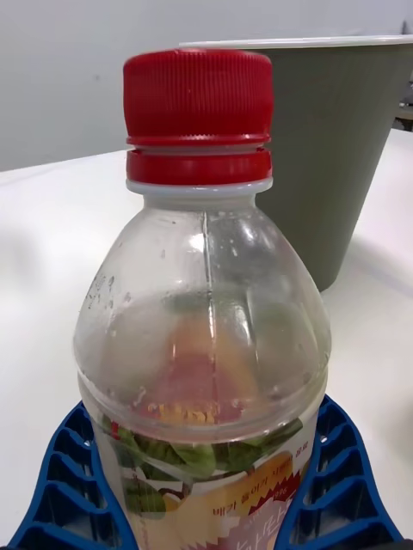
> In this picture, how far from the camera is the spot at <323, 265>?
approx. 0.348 metres
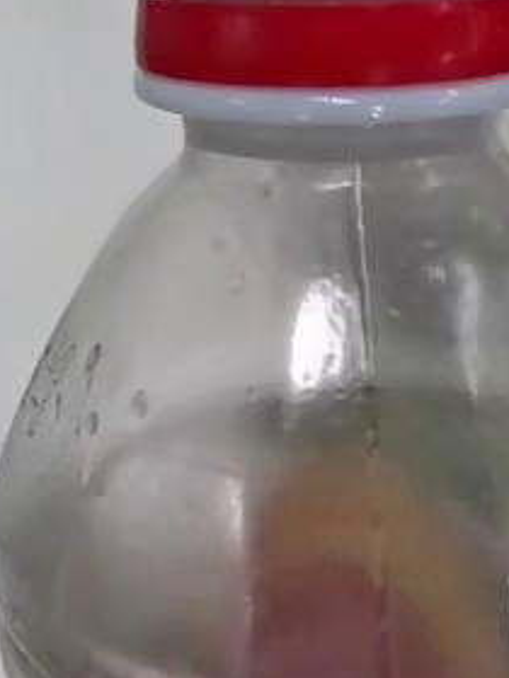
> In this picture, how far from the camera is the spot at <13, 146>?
approx. 0.526 metres
